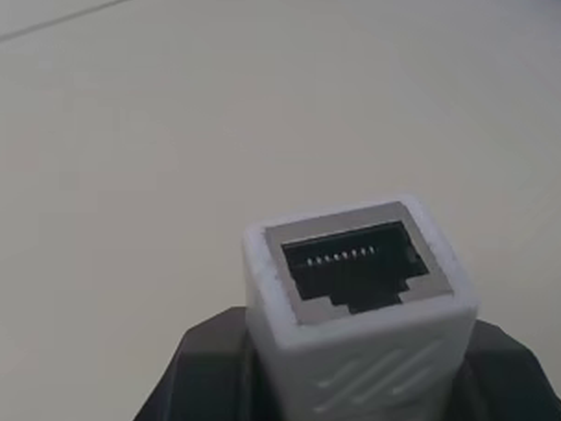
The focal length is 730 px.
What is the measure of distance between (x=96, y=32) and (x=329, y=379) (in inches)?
6.82

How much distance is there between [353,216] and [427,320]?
1.5 cm

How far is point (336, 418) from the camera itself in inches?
3.00

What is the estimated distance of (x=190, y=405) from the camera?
2.71 inches

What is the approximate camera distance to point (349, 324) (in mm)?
70

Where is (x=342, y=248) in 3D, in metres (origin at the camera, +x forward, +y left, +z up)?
(0.078, -0.007, -0.004)

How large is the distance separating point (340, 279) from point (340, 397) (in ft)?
0.040

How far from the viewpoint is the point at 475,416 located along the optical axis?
0.230ft

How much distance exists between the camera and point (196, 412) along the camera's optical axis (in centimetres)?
6.8

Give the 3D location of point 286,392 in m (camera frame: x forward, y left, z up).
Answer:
(0.073, -0.001, -0.019)

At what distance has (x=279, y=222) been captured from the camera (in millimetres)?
81

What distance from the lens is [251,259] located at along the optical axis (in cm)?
7.8

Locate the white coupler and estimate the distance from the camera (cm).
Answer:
(362, 333), 7.0 cm

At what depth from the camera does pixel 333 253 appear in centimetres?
7.7
